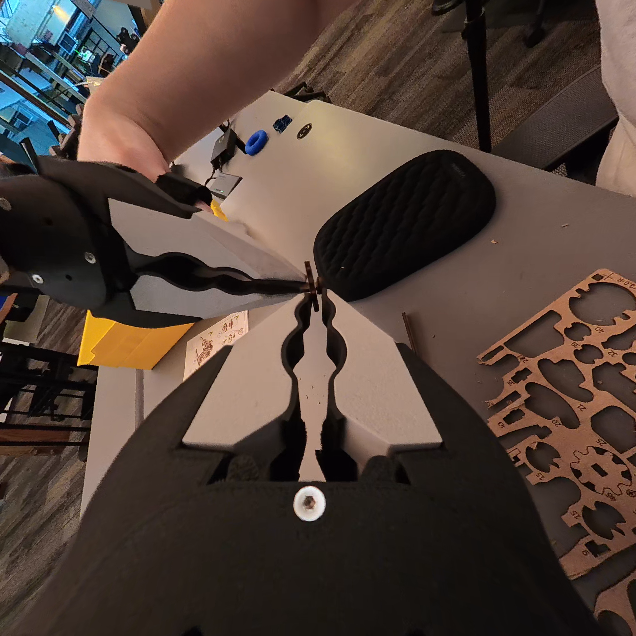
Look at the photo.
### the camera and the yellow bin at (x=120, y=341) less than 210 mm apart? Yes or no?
no

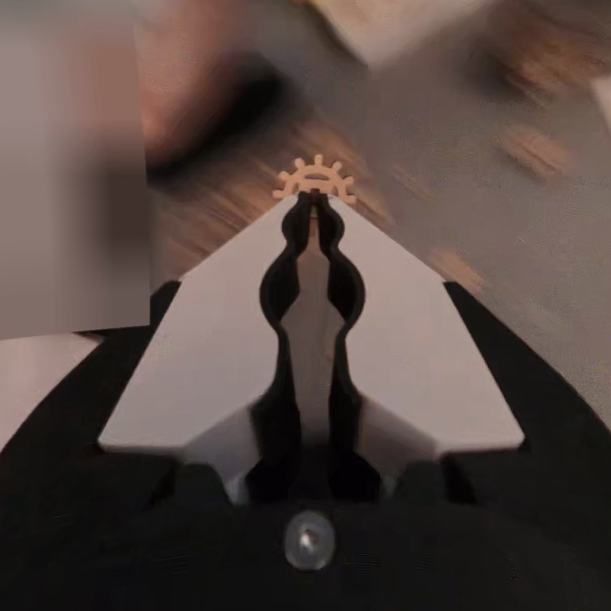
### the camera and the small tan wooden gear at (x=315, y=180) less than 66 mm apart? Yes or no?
no

